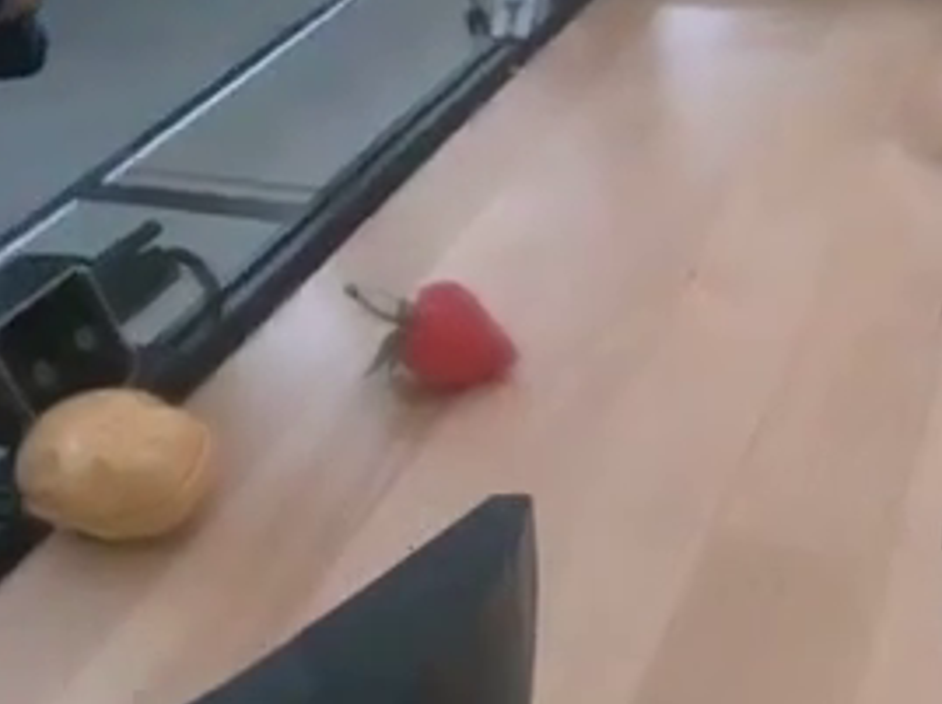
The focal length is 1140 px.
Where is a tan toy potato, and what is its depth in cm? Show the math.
Location: (120, 453)
Endpoints: (15, 465), (211, 465)
Size in the image = 211 - 15 = 196 px
True size: about 5.4 cm
Depth = focal length * true size / size in the image = 1140 * 5.4 / 196 = 31.4 cm
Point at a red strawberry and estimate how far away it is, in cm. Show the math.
Location: (446, 344)
Endpoints: (430, 285), (435, 390)
Size in the image = sqrt((435 - 430)^2 + (390 - 285)^2) = 105 px
True size: about 3.3 cm
Depth = focal length * true size / size in the image = 1140 * 3.3 / 105 = 35.8 cm
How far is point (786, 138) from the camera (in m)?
0.48
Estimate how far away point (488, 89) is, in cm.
57.0
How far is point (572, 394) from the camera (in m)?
0.36
